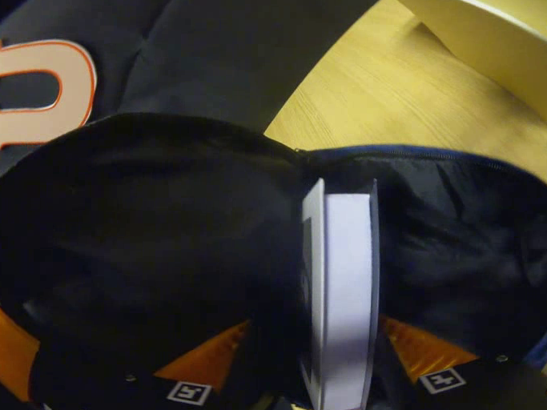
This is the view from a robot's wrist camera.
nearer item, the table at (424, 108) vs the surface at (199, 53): The table at (424, 108).
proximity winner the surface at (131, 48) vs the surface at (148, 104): The surface at (131, 48).
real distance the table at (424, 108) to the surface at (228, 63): 0.319 metres.
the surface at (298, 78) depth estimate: 0.447 metres.
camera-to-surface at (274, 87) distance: 0.454 metres.
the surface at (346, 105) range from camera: 0.360 metres.
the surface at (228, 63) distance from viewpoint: 0.371 metres.
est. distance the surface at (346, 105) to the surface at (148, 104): 0.342 metres.
